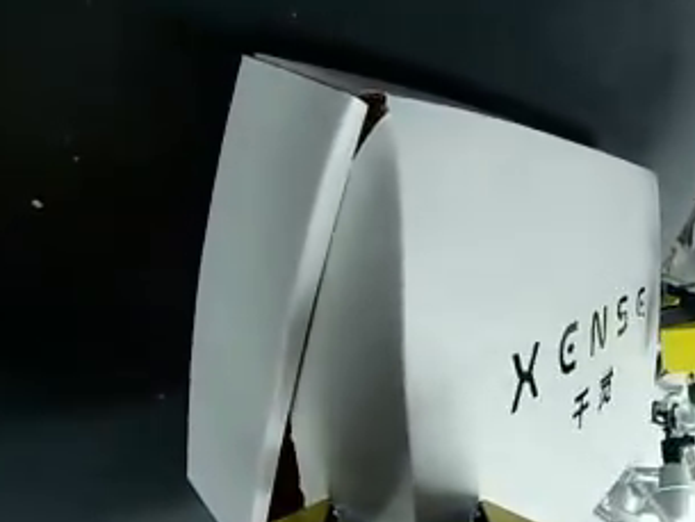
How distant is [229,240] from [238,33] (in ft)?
0.152

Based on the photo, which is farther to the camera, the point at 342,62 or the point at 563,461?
the point at 563,461

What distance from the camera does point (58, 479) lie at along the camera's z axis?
11.6 centimetres

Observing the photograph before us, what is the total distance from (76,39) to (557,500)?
19.3cm

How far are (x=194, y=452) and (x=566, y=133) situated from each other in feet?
0.672

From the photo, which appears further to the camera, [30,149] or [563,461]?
[563,461]

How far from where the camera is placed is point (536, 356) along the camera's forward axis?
122 millimetres

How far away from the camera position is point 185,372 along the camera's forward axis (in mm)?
133

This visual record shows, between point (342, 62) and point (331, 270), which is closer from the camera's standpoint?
point (331, 270)

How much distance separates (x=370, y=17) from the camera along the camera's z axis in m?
0.111

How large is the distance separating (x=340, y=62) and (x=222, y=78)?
0.104 ft

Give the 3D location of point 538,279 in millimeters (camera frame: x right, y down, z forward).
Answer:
(50, 4, 119)

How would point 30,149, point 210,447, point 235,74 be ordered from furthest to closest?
point 210,447
point 235,74
point 30,149

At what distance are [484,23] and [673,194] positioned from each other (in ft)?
1.346

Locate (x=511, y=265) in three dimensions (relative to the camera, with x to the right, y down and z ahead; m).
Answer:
(0.039, 0.001, 0.110)

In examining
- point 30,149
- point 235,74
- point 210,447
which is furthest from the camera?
point 210,447

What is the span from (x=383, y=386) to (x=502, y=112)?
12.1 cm

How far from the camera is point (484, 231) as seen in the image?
101 millimetres

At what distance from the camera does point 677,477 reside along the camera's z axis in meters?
1.052

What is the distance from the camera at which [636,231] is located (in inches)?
7.18

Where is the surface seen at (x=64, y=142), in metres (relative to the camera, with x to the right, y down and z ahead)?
(-0.056, -0.025, 0.082)

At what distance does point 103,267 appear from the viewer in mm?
101

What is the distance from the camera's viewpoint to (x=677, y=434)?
1143 mm
